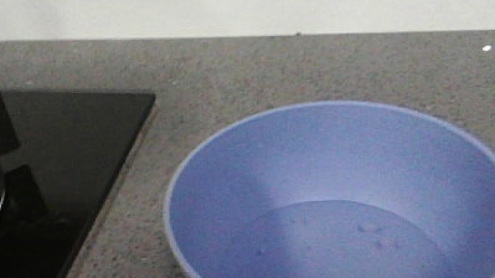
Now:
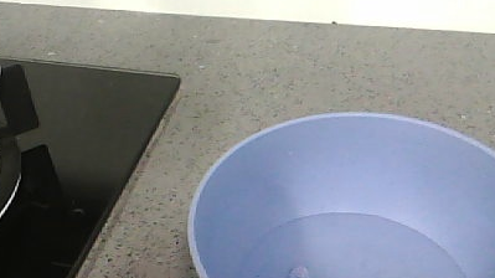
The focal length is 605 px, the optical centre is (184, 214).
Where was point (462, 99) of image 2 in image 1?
[425, 92]
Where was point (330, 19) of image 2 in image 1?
[295, 30]
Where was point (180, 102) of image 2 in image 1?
[156, 116]
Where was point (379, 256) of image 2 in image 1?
[355, 238]
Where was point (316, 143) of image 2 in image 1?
[285, 133]
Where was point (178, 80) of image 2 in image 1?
[152, 96]
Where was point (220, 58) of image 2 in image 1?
[192, 74]
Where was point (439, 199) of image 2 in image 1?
[407, 177]
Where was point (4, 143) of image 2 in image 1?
out of view
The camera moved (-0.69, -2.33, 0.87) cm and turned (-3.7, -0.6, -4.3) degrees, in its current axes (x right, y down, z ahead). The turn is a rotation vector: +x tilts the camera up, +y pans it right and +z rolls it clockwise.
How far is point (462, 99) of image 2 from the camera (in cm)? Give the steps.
Same point in image 1: (425, 92)
Lens distortion: small
With the camera's turn undone = (425, 92) rotated by (3.7, 0.6, 4.3) degrees = (446, 69)
Parallax in y = 69 - 99 = -30 px
Pixels from centre = 69 - 214 = -145 px
Depth = (focal length · move down - pixels from centre · move ahead) / parallax = (605 · (-2.33) - (-145) · 0.87) / (-30) = (-1409.65 - (-126.15)) / (-30) = -1283.5 / (-30) = 42.8 cm
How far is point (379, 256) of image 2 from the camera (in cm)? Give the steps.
Same point in image 1: (355, 238)
Lens distortion: small
With the camera's turn undone = (355, 238) rotated by (3.7, 0.6, 4.3) degrees = (361, 212)
Parallax in y = 212 - 256 = -44 px
Pixels from centre = 212 - 214 = -2 px
Depth = (focal length · move down - pixels from centre · move ahead) / parallax = (605 · (-2.33) - (-2) · 0.87) / (-44) = (-1409.65 - (-1.74)) / (-44) = -1407.91 / (-44) = 32.0 cm
